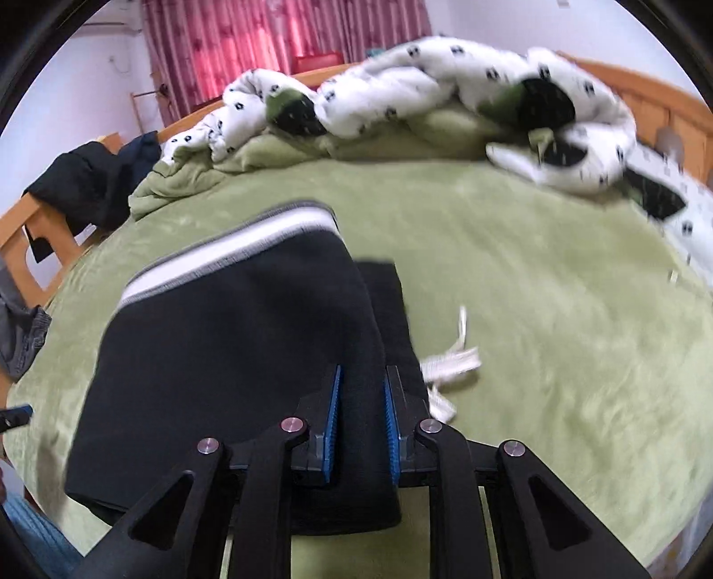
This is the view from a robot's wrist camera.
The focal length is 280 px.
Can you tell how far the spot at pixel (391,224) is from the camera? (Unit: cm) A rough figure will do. 35 centimetres.
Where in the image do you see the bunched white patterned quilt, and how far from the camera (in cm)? (424,89), 42 centimetres
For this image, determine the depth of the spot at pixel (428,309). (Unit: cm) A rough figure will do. 24 centimetres.
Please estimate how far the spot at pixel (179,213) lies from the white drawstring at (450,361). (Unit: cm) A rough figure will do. 73 centimetres.
